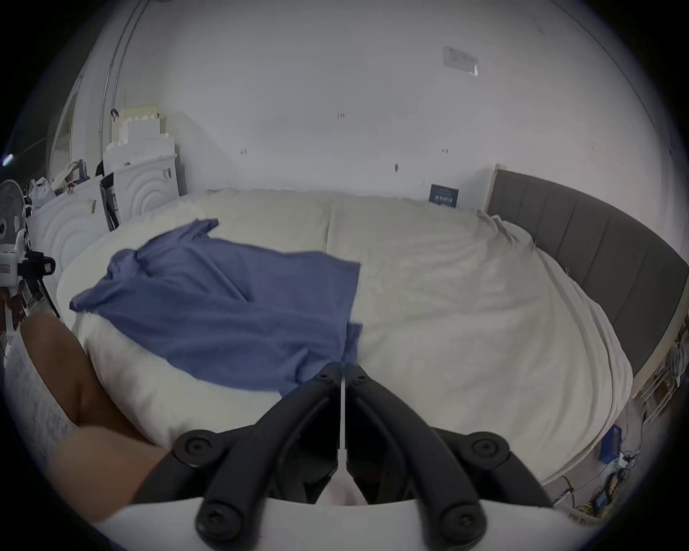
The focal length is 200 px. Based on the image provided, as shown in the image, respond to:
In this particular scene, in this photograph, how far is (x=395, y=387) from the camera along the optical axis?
0.667 ft

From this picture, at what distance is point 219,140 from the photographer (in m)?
1.031

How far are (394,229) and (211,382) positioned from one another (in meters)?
0.573

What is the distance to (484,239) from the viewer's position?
1.806 ft

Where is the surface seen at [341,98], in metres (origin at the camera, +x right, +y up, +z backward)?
(-0.018, 0.994, -0.857)

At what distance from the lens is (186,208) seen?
76.1 cm

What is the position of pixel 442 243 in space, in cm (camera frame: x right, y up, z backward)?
(27.7, 9.3, -53.2)

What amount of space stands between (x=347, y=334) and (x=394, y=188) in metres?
1.076

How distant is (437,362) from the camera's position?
9.03 inches

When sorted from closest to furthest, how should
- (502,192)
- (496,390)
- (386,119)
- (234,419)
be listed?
1. (234,419)
2. (496,390)
3. (502,192)
4. (386,119)

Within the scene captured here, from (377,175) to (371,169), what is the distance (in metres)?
0.046

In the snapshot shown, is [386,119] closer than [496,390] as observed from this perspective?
No

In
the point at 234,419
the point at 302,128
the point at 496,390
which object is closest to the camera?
the point at 234,419

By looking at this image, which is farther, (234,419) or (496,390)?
(496,390)

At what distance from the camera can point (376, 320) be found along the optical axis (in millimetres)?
291

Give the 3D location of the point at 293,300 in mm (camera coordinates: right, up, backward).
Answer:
(-80, -38, -307)

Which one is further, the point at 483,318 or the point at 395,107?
the point at 395,107

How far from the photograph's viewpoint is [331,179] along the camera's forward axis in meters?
1.129

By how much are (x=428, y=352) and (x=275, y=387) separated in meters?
0.191

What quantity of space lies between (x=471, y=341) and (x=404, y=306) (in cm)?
12.3

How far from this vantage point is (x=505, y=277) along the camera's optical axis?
1.298 feet

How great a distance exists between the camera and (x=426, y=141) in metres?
0.929

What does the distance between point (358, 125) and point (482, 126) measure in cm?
74.1
